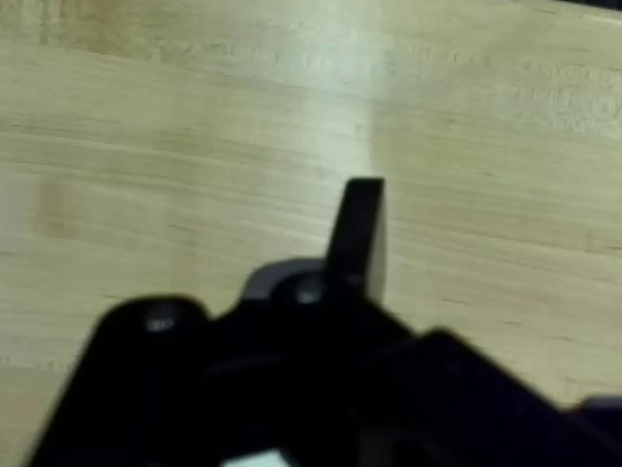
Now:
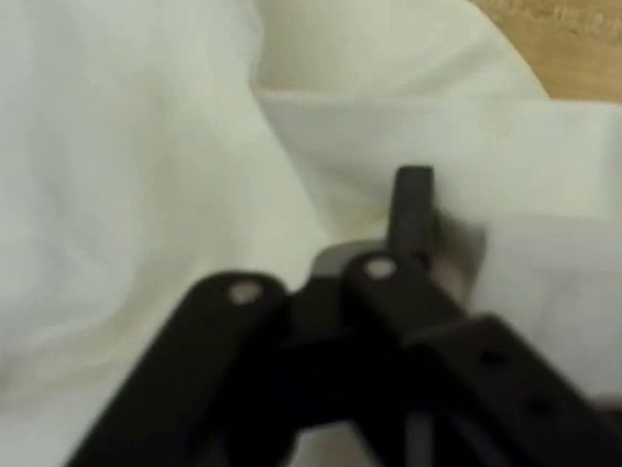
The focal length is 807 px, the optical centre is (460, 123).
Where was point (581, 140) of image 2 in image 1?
out of view
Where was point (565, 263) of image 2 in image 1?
out of view
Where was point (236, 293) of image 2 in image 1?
on the gripper
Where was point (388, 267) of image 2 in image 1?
on the gripper
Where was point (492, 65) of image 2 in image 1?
out of view
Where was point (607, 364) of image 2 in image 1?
out of view
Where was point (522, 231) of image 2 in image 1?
out of view
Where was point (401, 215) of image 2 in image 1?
on the gripper
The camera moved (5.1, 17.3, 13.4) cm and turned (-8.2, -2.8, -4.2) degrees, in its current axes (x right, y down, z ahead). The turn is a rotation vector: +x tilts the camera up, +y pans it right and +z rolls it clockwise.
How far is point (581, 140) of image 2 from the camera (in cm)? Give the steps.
Match in image 1: out of view, so can't triangulate
Estimated depth ≈ 19.0 cm
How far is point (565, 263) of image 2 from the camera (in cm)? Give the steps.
Match in image 1: out of view, so can't triangulate
Estimated depth ≈ 16.7 cm
